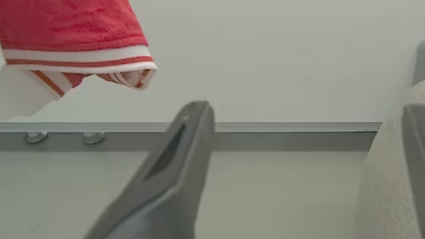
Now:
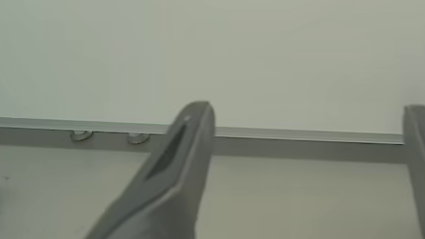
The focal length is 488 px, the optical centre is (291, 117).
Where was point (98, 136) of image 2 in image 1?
[52, 138]
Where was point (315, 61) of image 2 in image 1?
[262, 55]
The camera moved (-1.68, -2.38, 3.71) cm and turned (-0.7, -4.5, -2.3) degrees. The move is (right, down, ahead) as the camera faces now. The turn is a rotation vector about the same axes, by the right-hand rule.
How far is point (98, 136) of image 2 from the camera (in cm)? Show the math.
Match in image 1: (52, 138)
Lens distortion: small
Without the rotation = (52, 138) rotated by (0.7, 4.5, 2.3) degrees = (97, 123)
Parallax in y = 123 - 136 = -13 px
Pixels from centre = 123 - 117 = 6 px
Depth = (focal length × move down - pixels from centre × move ahead) / parallax = (488 × (-2.38) - 6 × 3.71) / (-13) = (-1161.44 - 22.26) / (-13) = -1183.7 / (-13) = 91.1 cm
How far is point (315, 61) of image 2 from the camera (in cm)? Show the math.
Match in image 1: (262, 55)
Lens distortion: small
Without the rotation = (262, 55) rotated by (0.7, 4.5, 2.3) degrees = (303, 49)
Parallax in x = 303 - 315 = -12 px
Pixels from centre = 303 - 291 = 12 px
Depth = (focal length × move right - pixels from centre × move ahead) / parallax = (488 × (-1.68) - 12 × 3.71) / (-12) = (-819.84 - 44.52) / (-12) = -864.36 / (-12) = 72.0 cm
